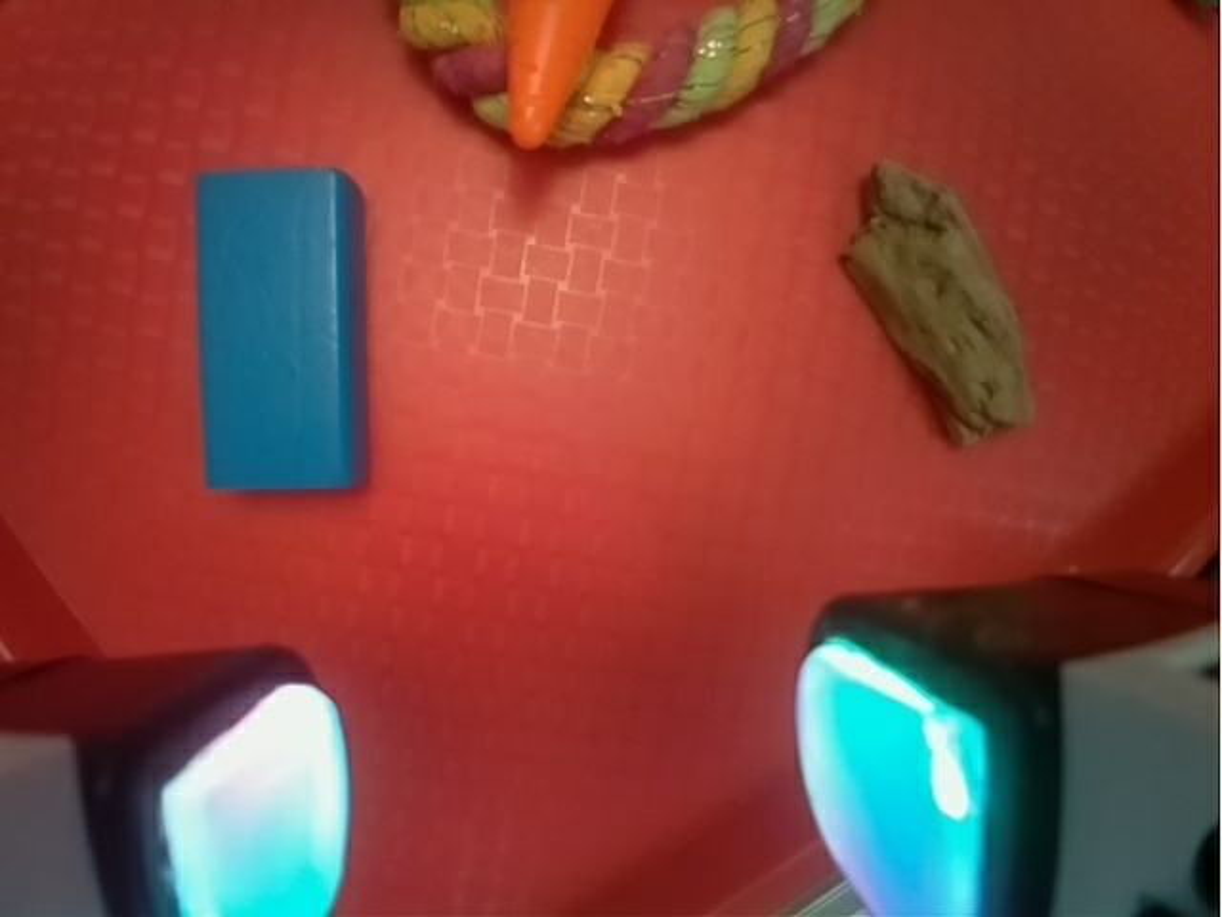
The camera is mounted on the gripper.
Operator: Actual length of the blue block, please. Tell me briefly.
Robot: around 5.9 cm
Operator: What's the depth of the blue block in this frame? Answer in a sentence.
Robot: The depth is 11.2 cm.
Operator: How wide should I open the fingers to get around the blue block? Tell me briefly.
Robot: 3.0 cm or so.
